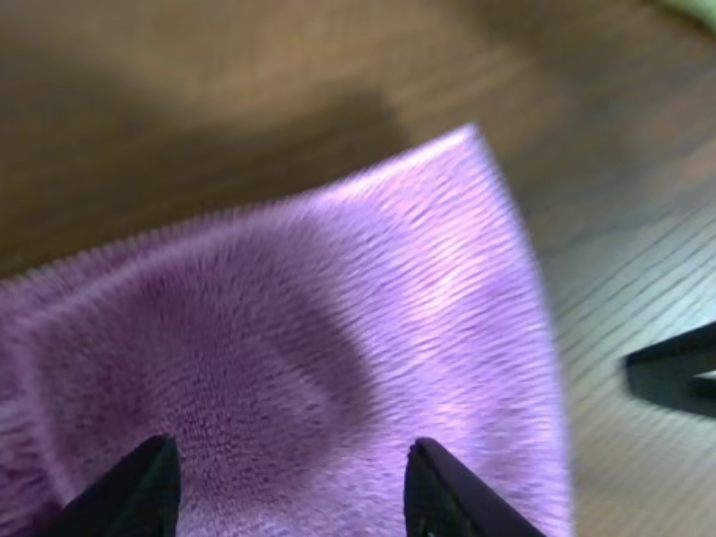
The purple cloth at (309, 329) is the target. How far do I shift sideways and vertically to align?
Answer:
Right by 0.6 centimetres; up by 0.5 centimetres
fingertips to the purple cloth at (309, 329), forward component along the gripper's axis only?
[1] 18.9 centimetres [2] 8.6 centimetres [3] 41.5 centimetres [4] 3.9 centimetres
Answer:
4
